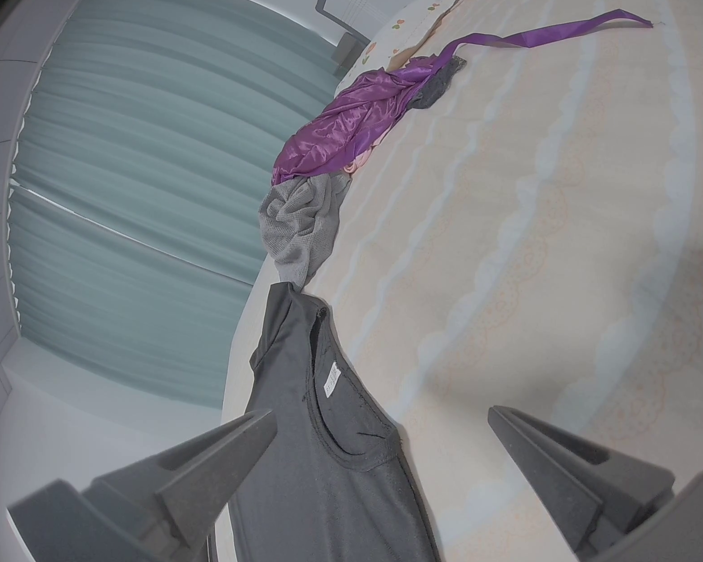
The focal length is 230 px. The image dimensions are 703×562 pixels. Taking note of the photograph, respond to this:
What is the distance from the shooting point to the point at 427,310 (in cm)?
14.9

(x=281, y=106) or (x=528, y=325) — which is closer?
(x=528, y=325)

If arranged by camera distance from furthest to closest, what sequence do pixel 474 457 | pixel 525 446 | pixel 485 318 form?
pixel 485 318, pixel 474 457, pixel 525 446

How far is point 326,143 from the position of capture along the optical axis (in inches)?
15.65

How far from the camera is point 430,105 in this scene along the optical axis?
26.0 centimetres

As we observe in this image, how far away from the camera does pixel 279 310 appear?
0.394m

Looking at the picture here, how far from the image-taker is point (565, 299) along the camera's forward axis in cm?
7.7

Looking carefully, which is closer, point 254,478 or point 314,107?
point 254,478

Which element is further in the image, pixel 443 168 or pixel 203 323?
pixel 203 323

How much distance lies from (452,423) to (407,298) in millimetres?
93

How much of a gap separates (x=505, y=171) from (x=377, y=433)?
7.91 inches

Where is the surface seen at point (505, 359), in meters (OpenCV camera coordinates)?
(0.073, 0.037, 0.092)

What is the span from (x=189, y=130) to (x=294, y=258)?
1.484 meters

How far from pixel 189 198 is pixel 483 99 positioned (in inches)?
66.56

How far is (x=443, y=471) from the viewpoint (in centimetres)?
9.2

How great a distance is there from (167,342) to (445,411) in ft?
7.752

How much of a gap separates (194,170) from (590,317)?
1.773 meters

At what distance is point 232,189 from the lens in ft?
4.574

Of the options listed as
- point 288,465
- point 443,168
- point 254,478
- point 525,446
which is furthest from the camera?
point 254,478

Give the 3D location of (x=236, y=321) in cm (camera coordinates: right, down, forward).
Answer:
(-94.5, 31.6, 181.4)

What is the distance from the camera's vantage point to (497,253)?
11.7 cm

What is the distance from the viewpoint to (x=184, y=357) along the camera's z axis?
1.836 meters

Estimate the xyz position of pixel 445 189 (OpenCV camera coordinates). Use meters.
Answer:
(0.076, -0.077, 0.177)
